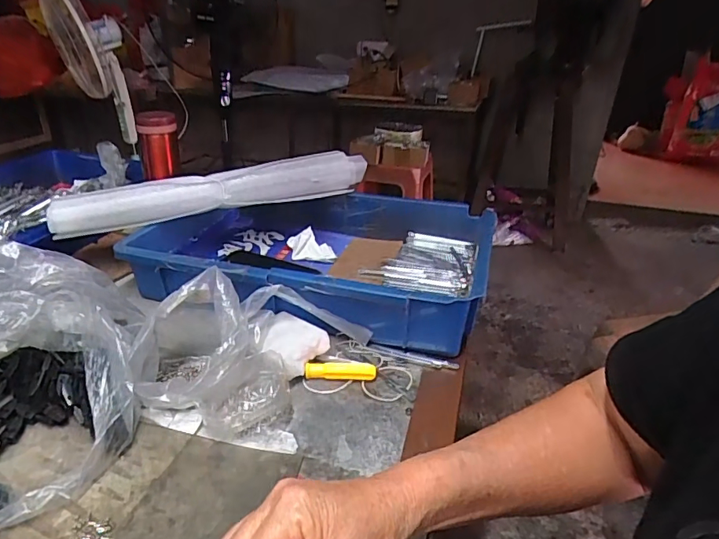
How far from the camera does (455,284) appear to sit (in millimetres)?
602

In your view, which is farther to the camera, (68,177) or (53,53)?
(53,53)

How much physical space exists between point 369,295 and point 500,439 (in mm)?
195

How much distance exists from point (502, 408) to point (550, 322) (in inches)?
17.16

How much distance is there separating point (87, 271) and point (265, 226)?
0.35 meters

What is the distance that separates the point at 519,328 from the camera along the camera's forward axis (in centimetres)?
157.6

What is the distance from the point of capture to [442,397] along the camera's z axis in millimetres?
460

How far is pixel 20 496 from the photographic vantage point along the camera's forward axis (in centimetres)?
34.0

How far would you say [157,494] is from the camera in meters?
0.35

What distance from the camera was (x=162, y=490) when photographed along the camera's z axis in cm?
35.6

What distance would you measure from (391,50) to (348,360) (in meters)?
1.47

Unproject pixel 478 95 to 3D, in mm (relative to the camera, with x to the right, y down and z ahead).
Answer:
(392, -584, 1678)

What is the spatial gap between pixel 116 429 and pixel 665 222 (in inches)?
91.14

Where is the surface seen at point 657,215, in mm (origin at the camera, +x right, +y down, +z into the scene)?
(1266, -231, 2221)

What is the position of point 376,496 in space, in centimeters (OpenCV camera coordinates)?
(0.9, 13.1, 28.2)

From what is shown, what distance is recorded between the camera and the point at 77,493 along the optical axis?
1.138ft

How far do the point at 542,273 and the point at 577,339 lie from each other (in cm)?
37.5

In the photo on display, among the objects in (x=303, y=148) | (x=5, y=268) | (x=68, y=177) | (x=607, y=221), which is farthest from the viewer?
(x=303, y=148)

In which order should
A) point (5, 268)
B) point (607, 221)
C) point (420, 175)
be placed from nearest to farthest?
point (5, 268) < point (420, 175) < point (607, 221)

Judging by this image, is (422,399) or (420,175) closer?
(422,399)

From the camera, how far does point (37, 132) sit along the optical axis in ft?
7.70

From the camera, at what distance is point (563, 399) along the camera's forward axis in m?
0.35

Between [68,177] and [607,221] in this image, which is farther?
[607,221]
